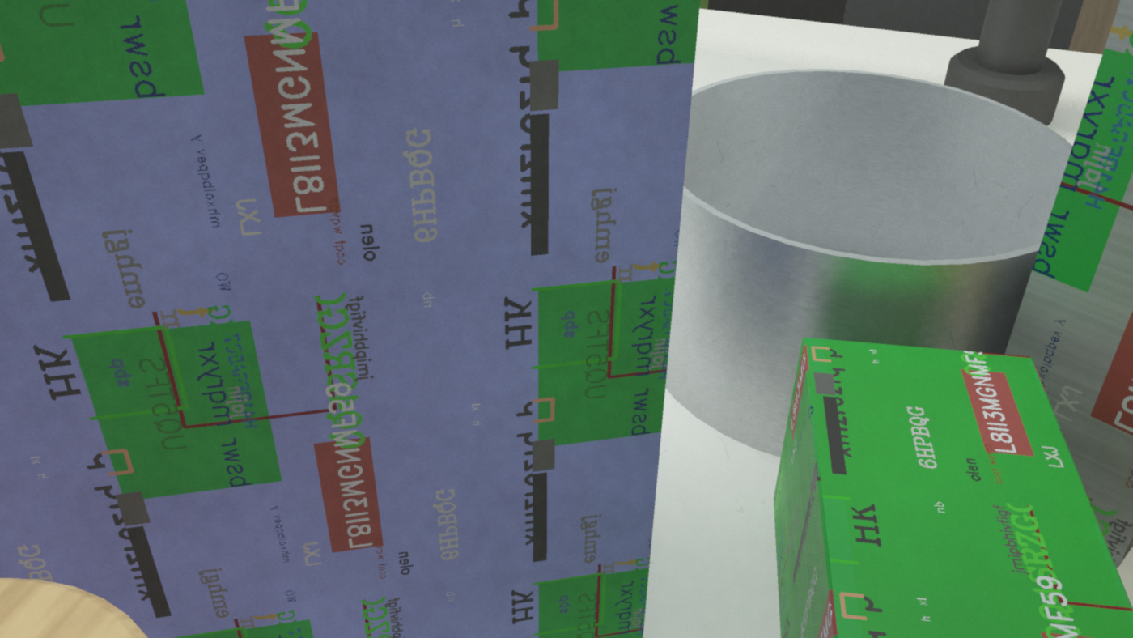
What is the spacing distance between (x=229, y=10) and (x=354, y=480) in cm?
11.9

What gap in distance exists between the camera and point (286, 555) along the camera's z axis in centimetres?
26.7

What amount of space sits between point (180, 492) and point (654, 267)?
12.6 centimetres

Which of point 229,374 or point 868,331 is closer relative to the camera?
point 229,374

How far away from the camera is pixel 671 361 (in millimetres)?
420

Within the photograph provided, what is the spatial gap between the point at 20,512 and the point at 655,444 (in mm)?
155

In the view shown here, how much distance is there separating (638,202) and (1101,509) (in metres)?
0.23

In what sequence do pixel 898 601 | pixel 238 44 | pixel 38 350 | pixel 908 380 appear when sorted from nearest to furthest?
1. pixel 238 44
2. pixel 38 350
3. pixel 898 601
4. pixel 908 380

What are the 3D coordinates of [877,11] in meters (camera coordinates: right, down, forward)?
(1.123, -1.108, 3.704)

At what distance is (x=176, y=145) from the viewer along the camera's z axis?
19.8cm

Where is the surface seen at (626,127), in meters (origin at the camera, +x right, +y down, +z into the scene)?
(0.013, -0.040, 0.216)

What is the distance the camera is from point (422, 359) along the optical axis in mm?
240

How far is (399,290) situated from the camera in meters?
0.23

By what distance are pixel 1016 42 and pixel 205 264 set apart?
55.6cm

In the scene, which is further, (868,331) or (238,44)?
(868,331)

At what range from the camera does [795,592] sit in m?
0.31

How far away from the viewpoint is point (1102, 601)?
24.9 cm

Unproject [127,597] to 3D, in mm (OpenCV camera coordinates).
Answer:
(-113, 71, 264)

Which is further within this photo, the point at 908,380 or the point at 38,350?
the point at 908,380

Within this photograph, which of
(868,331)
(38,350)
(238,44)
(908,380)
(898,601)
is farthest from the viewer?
(868,331)

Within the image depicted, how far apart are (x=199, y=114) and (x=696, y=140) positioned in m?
0.30

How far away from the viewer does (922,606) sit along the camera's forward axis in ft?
0.81

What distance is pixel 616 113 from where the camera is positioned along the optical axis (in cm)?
21.4
